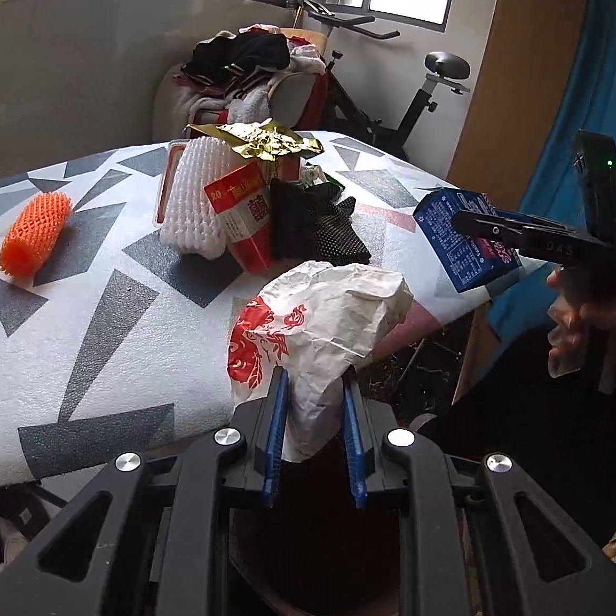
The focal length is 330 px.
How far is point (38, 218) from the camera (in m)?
0.246
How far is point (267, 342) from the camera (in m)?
0.129
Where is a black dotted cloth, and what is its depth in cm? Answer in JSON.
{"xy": [312, 228], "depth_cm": 32.5}
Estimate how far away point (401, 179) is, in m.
0.554
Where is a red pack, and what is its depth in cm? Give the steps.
Location: (238, 196)
Endpoints: (229, 172), (269, 265)
Span in the image = sqrt((269 - 229)^2 + (265 - 172)^2) = 101 px
Physical span: about 8.7 cm
Distance from the camera = focal length * physical span / span in the image = 330 * 8.7 / 101 = 28.4 cm
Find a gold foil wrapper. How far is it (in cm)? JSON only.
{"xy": [267, 141], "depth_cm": 30.1}
